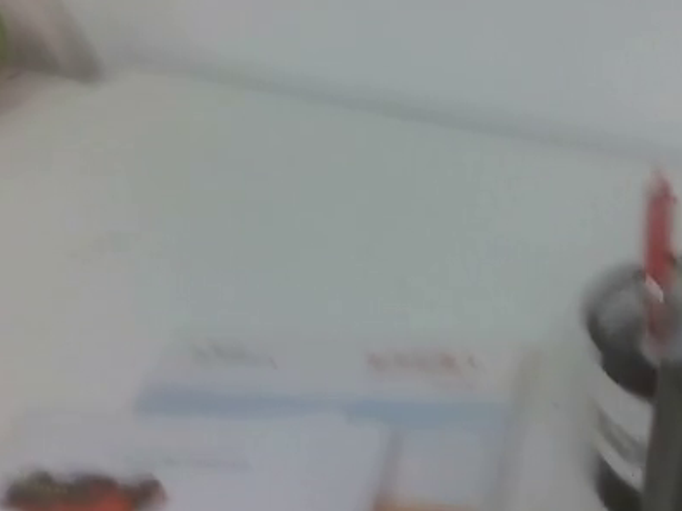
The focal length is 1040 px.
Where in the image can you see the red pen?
(660, 240)

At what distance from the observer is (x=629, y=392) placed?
0.449 m

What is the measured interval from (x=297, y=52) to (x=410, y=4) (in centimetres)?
12.6

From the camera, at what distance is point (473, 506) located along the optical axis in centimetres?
51.0

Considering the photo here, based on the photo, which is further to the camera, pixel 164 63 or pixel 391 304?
pixel 164 63

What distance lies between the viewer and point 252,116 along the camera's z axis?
3.050ft

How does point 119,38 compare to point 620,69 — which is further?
point 119,38

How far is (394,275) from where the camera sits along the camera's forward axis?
682mm

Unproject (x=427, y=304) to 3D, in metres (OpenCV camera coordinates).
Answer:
(0.054, 0.031, 0.652)

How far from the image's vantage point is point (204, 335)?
0.646 m

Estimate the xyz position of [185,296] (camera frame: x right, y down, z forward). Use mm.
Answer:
(-101, 26, 676)

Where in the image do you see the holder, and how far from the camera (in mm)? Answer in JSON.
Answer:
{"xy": [622, 406], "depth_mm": 455}

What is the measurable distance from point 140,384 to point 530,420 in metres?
0.223

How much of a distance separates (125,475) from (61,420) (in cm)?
6.6

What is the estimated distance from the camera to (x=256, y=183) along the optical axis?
2.665ft

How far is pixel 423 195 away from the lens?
77.2 centimetres

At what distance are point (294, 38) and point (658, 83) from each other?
305 mm

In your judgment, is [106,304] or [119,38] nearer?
[106,304]

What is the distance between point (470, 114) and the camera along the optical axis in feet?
2.659
